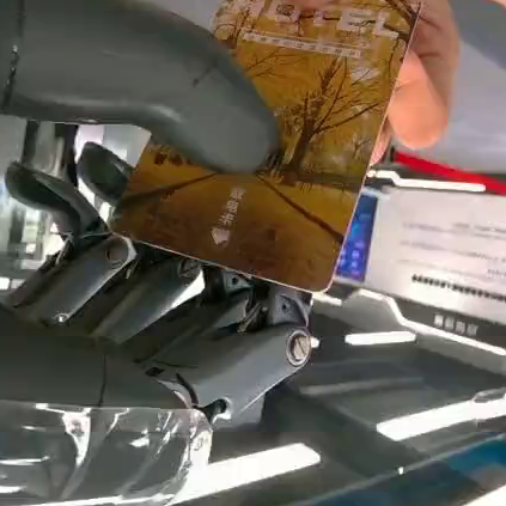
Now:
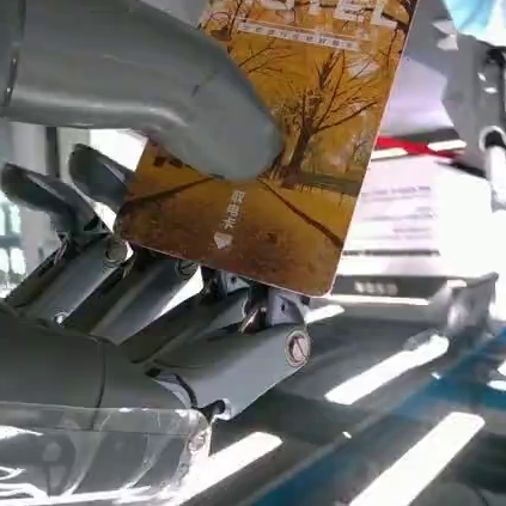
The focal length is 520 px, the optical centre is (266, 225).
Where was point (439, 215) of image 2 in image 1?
out of view
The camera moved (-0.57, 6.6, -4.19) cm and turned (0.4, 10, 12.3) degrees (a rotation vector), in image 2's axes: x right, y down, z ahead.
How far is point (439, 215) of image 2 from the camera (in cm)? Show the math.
In image 1: out of view, so can't triangulate
Depth by eye ≈ 716.0 cm
